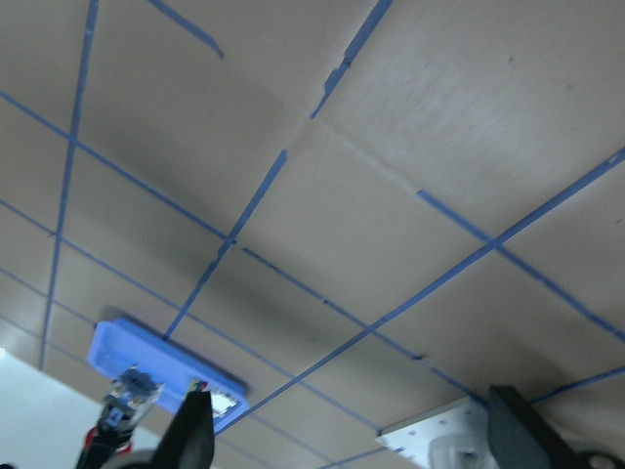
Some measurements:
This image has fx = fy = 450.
what is distance between the point at 12,331 and the point at 587,326
(in inches) Return JSON.
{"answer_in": 48}
Is the point at 317,261 out past 40 inches from the camera? Return JSON.
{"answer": false}
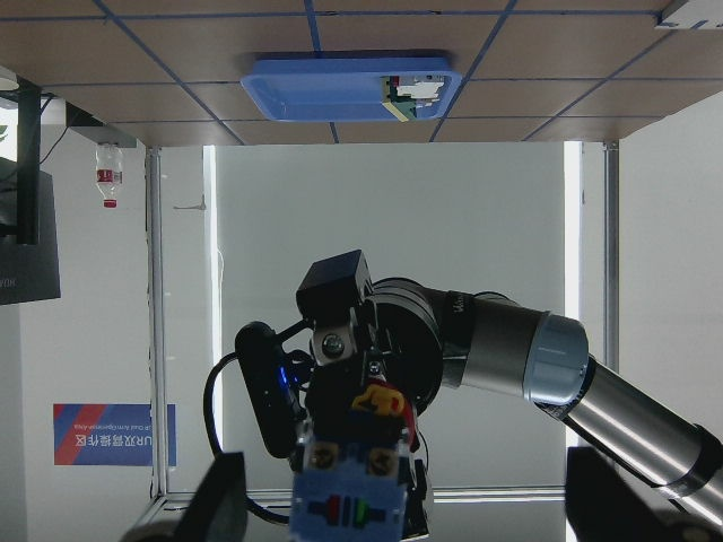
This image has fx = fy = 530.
what is distance between the point at 389,405 and the point at 110,410
(in inches) Return JSON.
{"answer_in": 102}
Is the point at 179,41 out past 15 inches from the camera? Return JSON.
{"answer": true}
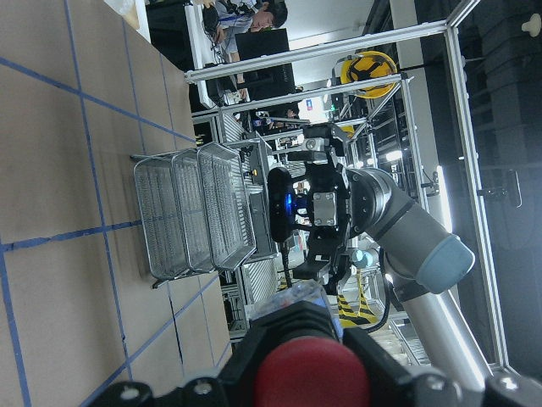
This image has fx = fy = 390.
what is distance between the point at 163,115 and the point at 166,330
(in inches) Return JSON.
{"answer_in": 23}
Is the point at 183,91 out past 30 inches from the camera? Return JSON.
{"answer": true}
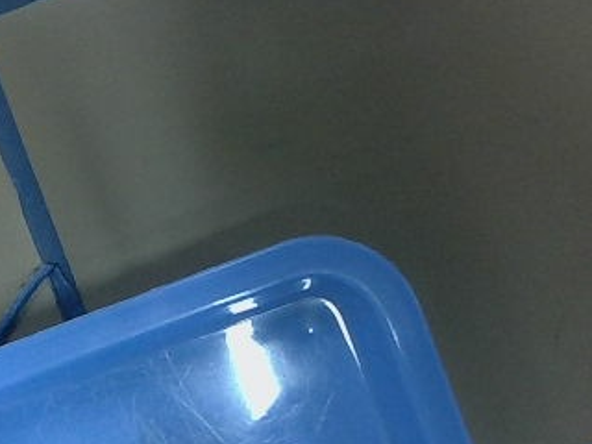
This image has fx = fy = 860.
what is distance between the point at 274,197 and the point at 169,398
(in inches) Return JSON.
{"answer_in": 3}
Is the point at 76,49 out past 31 inches from the camera? Return JSON.
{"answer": false}
